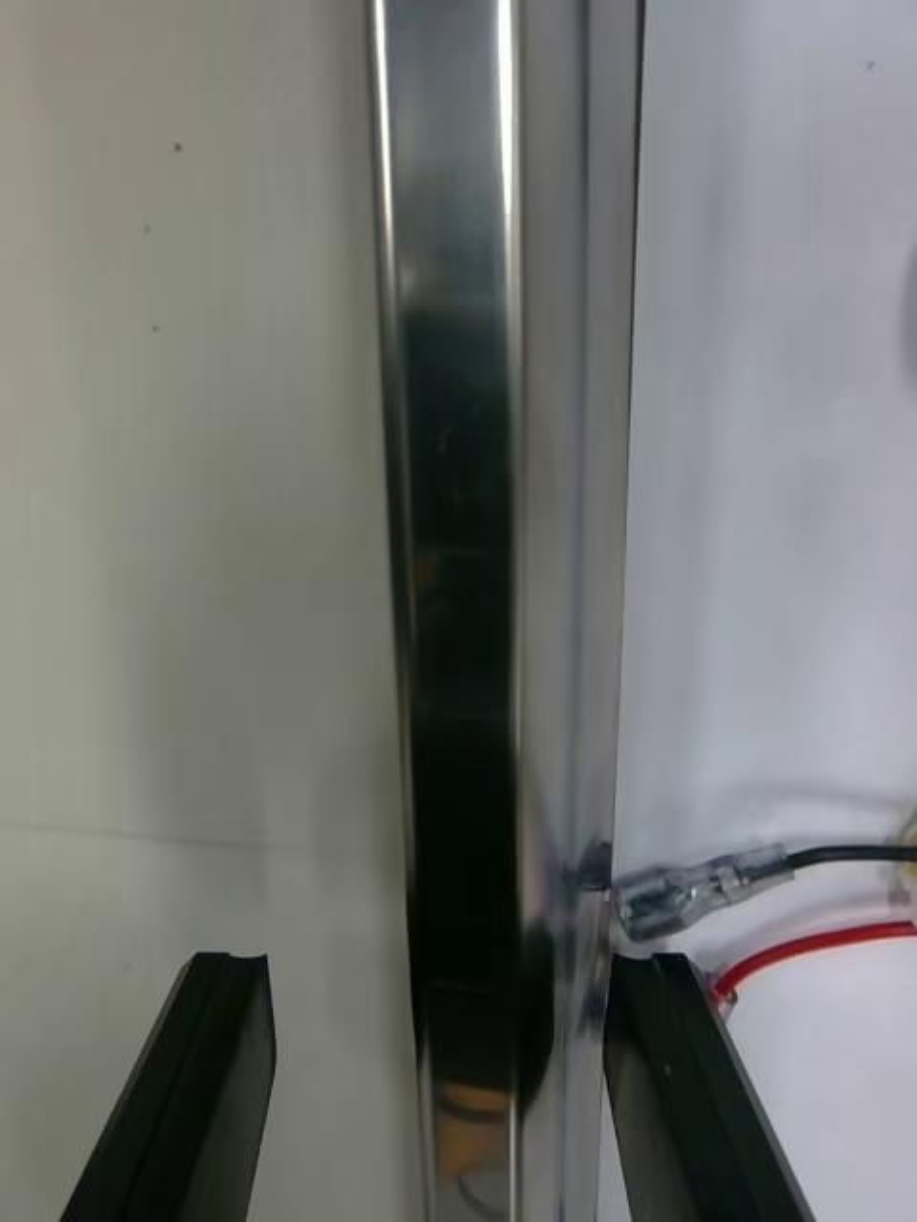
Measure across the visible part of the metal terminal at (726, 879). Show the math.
Actual span ≈ 2.3 cm
Edge pixels: (619, 915), (786, 859)
Span in pixels = √((786 − 619)² + (915 − 859)²) = 176 px
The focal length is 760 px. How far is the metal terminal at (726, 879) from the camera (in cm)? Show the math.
Depth = focal length × actual span ÷ span in pixels = 760 × 2.3 ÷ 176 = 9.9 cm
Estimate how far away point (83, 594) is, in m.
0.10
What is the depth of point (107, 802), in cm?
11.1
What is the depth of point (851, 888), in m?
0.10
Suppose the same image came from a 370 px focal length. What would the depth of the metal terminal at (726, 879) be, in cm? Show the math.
Depth = focal length × actual span ÷ span in pixels = 370 × 2.3 ÷ 176 = 4.8 cm
